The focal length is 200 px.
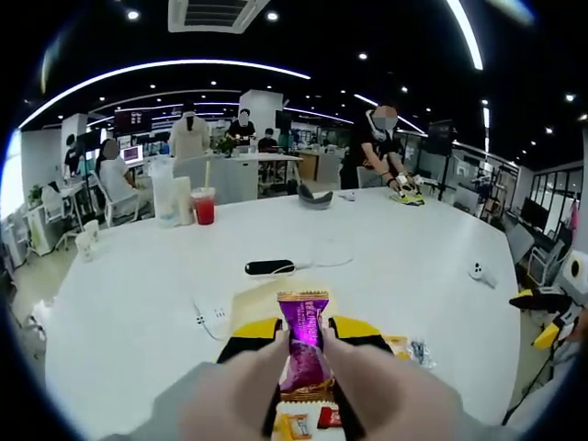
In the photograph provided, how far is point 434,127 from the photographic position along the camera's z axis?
1.48 meters

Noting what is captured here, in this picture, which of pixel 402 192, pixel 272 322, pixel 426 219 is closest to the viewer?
pixel 272 322

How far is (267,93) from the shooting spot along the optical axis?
4.67 metres

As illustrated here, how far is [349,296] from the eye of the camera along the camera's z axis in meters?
0.40

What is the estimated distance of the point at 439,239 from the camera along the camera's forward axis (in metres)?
0.70

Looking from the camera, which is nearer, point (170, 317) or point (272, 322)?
point (272, 322)

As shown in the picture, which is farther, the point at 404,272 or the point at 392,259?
the point at 392,259

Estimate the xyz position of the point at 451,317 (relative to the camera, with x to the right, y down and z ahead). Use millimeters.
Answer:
(357, 214, 316)

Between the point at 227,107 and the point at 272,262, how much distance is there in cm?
663.9

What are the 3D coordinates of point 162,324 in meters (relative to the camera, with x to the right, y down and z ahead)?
(-0.262, 0.185, 0.262)

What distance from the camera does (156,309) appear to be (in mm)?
290

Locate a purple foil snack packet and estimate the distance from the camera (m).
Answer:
(303, 344), 0.104 m

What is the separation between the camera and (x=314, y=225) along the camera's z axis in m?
0.71

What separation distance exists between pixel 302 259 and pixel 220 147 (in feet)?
9.19

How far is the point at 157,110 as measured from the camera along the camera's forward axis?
416.1 centimetres

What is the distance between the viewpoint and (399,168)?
4.591ft

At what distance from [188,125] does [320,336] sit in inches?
91.62

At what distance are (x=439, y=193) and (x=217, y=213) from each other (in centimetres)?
196.7
